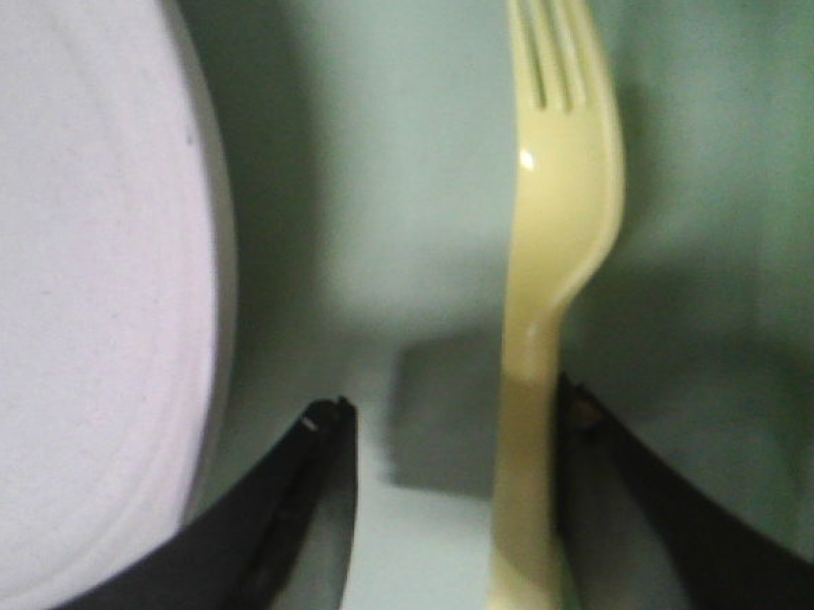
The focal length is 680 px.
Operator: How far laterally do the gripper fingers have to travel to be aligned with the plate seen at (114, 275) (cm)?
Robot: left 7.2
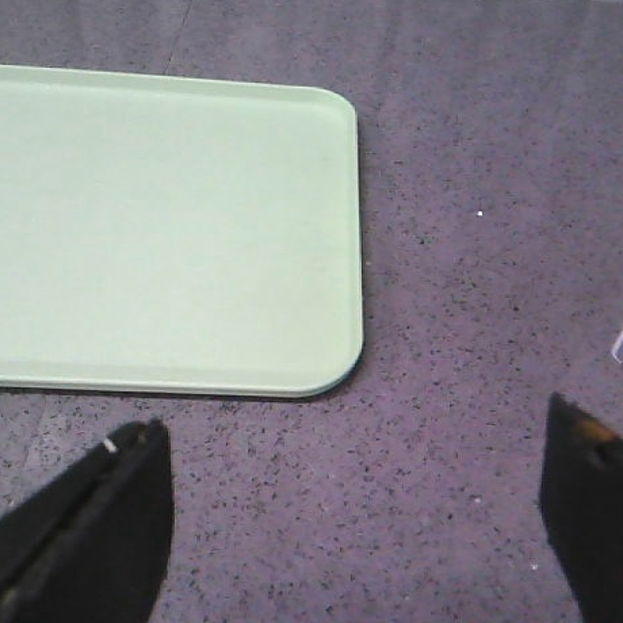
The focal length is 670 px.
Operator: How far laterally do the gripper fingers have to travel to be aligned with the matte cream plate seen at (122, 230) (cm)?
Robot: left 13.0
